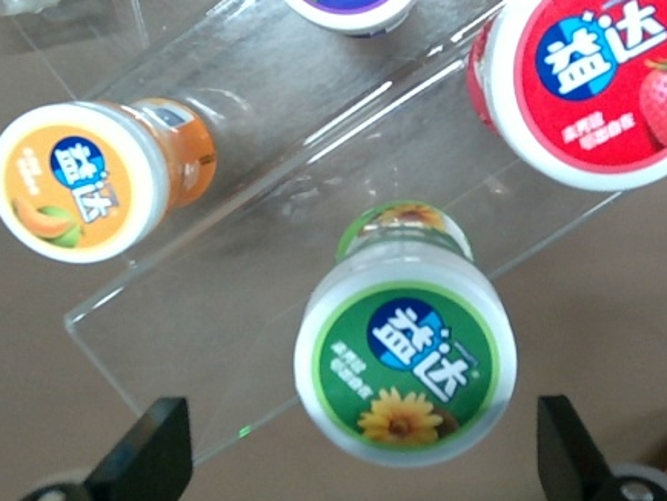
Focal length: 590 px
Which one's nearer to the gripper jaws — the red-lidded canister @ x=610, y=63 or the green gum @ x=403, y=360?
the green gum
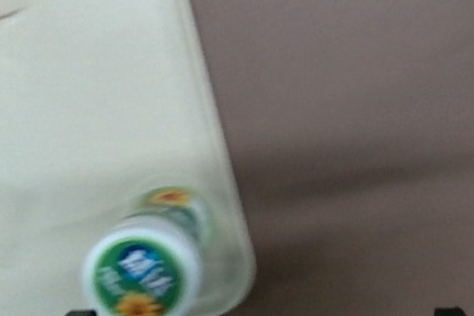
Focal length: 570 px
Which one's nearer to the gripper jaws — the cream tray @ x=111, y=104 or the green gum @ x=142, y=273?
the green gum
